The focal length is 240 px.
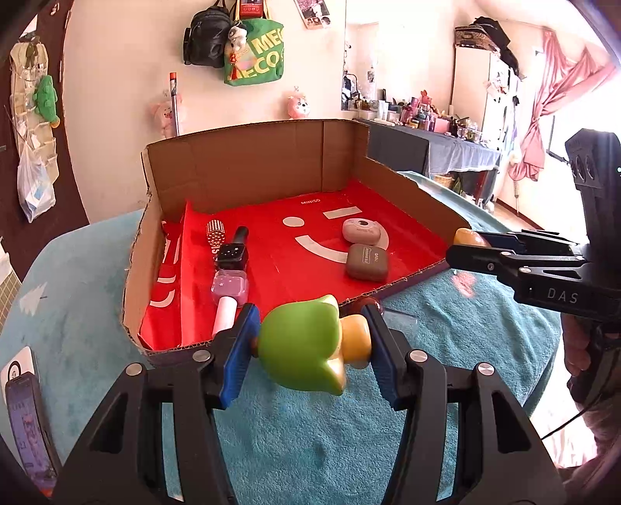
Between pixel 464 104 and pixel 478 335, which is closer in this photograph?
pixel 478 335

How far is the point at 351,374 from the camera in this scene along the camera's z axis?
173mm

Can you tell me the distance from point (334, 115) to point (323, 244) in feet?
4.711

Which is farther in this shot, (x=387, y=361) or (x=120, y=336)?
(x=120, y=336)

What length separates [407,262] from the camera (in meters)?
0.284

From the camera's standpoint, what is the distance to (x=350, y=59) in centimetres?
122.3

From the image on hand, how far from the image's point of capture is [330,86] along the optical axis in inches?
50.82

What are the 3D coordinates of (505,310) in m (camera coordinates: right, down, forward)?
(0.242, 0.078, 0.212)

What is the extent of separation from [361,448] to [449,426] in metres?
0.074

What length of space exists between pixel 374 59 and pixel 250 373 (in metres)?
1.899

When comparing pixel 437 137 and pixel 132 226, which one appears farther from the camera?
pixel 437 137

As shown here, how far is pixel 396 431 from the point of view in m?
0.129

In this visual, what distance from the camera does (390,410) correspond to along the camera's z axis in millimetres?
145

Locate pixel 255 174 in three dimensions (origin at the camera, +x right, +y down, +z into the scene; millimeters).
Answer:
(-85, -117, 364)

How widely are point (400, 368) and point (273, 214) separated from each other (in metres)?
0.322

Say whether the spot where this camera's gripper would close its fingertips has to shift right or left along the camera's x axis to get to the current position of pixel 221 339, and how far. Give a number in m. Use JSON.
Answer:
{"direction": "left", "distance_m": 0.035}

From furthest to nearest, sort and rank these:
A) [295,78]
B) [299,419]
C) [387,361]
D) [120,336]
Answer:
[295,78] > [120,336] > [299,419] > [387,361]

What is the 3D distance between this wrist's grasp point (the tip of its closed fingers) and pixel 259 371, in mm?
87

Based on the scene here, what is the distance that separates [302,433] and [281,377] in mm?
96

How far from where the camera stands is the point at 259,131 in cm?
32.6

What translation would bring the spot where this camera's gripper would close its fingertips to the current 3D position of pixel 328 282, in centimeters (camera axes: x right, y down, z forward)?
(2.1, 0.2, 12.3)

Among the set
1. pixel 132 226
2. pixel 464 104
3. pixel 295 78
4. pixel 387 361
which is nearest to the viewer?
pixel 387 361

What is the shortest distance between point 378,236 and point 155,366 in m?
0.286

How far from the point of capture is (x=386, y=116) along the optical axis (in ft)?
4.705

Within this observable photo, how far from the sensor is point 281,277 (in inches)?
10.07

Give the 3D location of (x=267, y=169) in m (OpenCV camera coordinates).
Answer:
(-0.066, -0.126, 0.368)

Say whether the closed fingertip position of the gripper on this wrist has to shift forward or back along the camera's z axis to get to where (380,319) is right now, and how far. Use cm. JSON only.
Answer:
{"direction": "back", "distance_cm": 3.2}
